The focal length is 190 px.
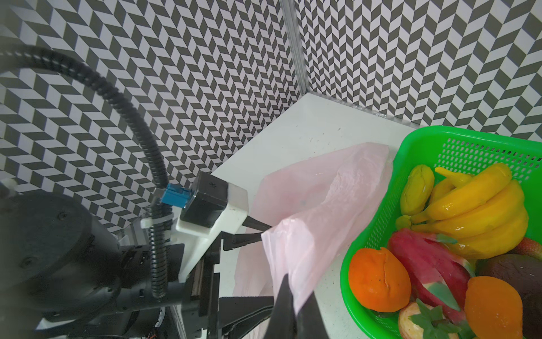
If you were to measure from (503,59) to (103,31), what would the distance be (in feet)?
2.524

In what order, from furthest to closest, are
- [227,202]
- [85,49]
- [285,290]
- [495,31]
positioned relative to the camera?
[85,49] → [495,31] → [227,202] → [285,290]

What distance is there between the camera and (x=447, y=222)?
283mm

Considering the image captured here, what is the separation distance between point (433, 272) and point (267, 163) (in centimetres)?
45.2

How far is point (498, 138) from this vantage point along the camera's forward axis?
32.2 centimetres

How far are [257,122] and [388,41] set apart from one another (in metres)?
0.464

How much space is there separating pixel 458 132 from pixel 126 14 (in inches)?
27.80

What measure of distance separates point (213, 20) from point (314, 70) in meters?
0.353

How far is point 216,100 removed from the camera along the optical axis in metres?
0.601

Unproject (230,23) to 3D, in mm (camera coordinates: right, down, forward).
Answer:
(-161, -405, 534)

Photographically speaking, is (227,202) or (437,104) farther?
(437,104)

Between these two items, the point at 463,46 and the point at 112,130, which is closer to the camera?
the point at 463,46

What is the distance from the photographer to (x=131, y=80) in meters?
0.452

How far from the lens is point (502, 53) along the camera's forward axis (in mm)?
331

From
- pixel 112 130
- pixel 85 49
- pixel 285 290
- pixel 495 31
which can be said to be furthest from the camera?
pixel 112 130

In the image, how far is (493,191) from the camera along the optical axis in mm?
266

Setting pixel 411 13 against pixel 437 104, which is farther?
pixel 437 104

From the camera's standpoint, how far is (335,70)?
62.4cm

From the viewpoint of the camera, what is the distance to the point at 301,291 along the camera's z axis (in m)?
0.074

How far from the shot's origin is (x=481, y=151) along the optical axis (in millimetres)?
341

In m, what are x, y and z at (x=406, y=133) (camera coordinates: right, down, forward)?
(0.318, -0.110, 0.507)

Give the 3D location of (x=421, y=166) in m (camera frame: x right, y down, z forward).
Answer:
(0.279, -0.021, 0.399)

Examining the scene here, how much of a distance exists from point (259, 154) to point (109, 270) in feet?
1.606
